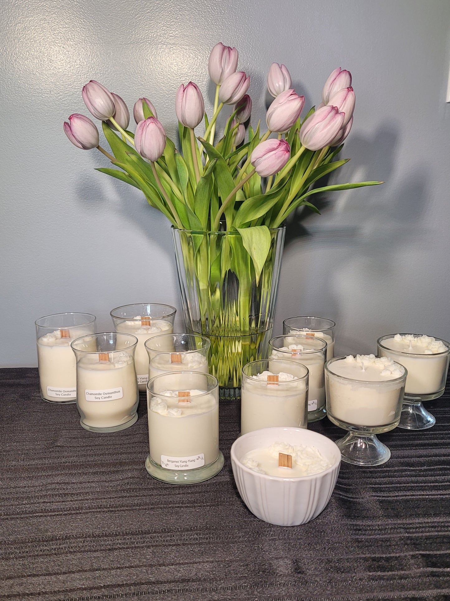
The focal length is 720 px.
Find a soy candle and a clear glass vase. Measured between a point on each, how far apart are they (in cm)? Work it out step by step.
Soy candle: pixel (60, 353), depth ≈ 101.0 cm
Clear glass vase: pixel (227, 299), depth ≈ 99.9 cm
Offset in the image plane ≈ 24.6 cm
Depth offset = 101.0 - 99.9 = 1.1 cm
Straight-line distance = √(offset in the image plane² + depth offset²) = √(24.6² + 1.1²) = 24.6 cm
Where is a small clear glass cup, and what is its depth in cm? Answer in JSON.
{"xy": [183, 428], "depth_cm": 82.1}
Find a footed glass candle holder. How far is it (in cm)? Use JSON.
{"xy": [363, 404], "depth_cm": 84.6}
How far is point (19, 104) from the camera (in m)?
1.091
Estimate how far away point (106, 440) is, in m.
0.929
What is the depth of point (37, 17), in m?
1.068
